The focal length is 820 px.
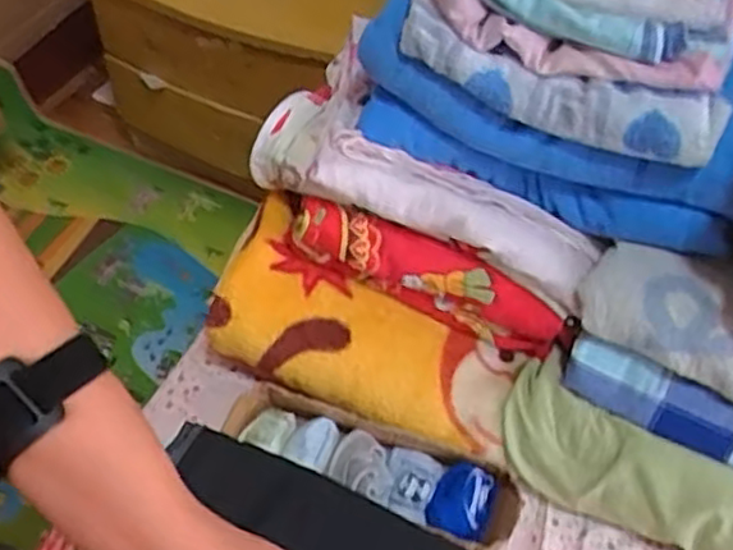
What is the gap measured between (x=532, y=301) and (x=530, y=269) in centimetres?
3.5

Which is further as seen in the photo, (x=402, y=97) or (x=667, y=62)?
(x=402, y=97)

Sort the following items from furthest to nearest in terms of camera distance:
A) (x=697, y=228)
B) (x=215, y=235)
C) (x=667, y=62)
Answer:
(x=215, y=235), (x=697, y=228), (x=667, y=62)

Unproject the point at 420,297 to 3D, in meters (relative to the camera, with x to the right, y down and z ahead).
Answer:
(0.051, 0.021, 0.771)

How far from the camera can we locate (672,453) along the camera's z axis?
70.0 centimetres

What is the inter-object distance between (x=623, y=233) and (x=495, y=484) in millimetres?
258

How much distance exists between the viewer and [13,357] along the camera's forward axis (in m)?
0.355

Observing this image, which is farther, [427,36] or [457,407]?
[457,407]

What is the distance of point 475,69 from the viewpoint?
0.636m

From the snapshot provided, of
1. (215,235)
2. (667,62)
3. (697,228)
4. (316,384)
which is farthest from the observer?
(215,235)

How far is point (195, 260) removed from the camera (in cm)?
147.5

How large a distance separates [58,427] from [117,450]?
0.090 feet

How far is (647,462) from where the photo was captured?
2.264ft

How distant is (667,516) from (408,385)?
0.251m

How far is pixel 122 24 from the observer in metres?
1.344

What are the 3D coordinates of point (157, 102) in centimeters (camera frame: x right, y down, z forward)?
(-36.9, -30.5, 145.1)

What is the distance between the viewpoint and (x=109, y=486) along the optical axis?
1.177 ft

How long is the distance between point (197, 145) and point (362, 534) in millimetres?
948

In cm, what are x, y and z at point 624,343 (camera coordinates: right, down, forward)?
(22.4, 5.9, 70.3)

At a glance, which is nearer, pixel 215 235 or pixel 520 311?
pixel 520 311

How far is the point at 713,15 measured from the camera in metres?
0.691

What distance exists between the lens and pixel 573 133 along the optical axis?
2.126 ft

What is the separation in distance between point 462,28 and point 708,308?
11.96 inches
